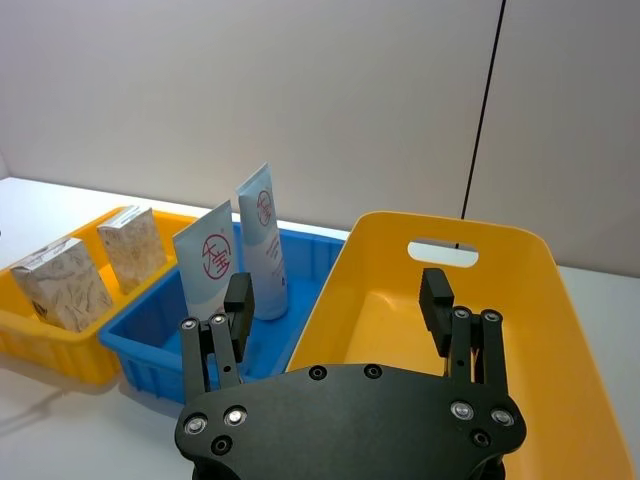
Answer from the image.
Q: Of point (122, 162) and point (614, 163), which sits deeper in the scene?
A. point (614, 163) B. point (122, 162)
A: B
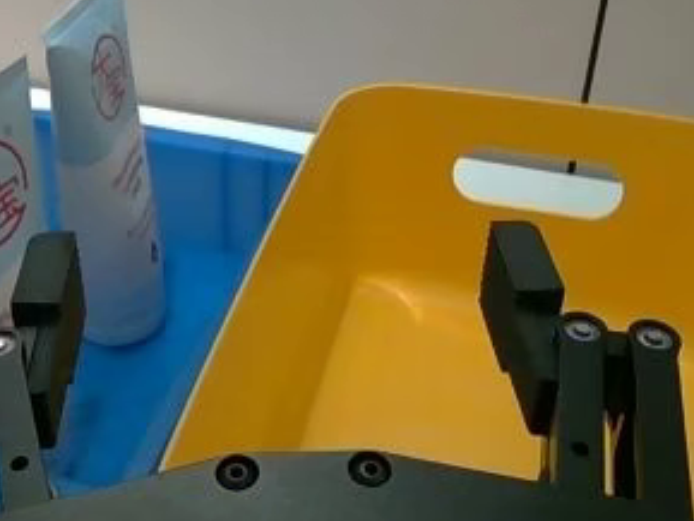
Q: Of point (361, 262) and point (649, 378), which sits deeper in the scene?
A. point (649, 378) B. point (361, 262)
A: B
